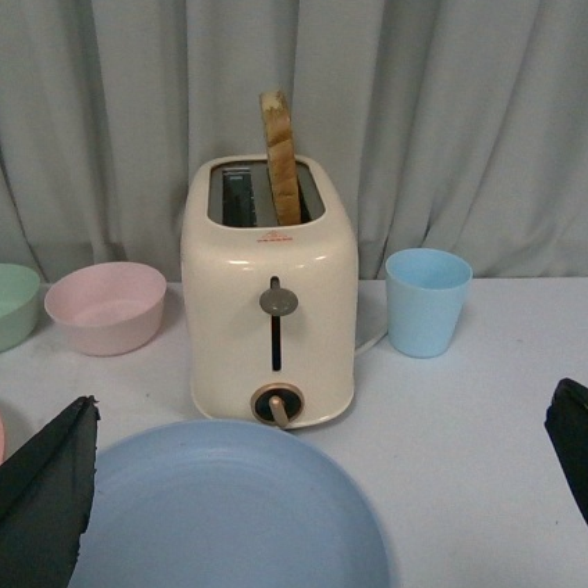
Operator check: the light blue plate near (229, 520) left or right of TCP?
left
What's the approach distance from the fingertips to the light blue plate near (229, 520), in m? No need to be exact. Number only.
0.16
